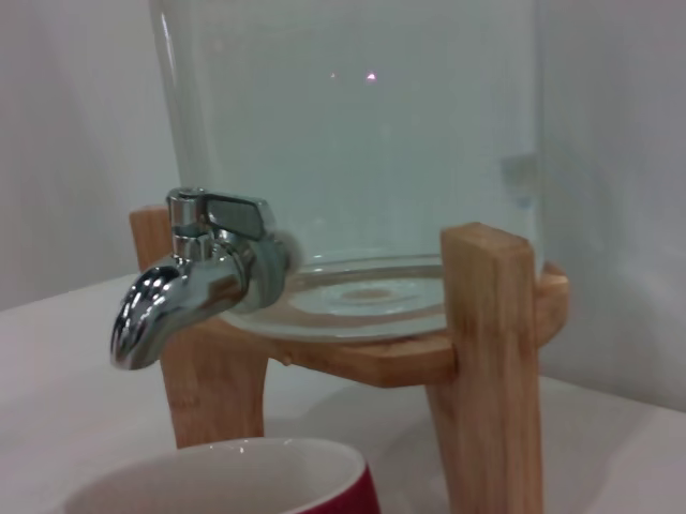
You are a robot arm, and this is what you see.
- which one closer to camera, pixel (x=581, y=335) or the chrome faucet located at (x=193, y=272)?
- The chrome faucet located at (x=193, y=272)
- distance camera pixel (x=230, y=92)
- 24.0 centimetres
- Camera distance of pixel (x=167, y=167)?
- 64.7 centimetres
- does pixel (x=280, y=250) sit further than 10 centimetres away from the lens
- Yes
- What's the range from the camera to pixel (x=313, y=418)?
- 39.6 centimetres
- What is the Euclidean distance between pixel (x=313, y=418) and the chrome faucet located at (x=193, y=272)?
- 20.2 centimetres
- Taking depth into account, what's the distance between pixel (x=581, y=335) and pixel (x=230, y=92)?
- 27.5 centimetres
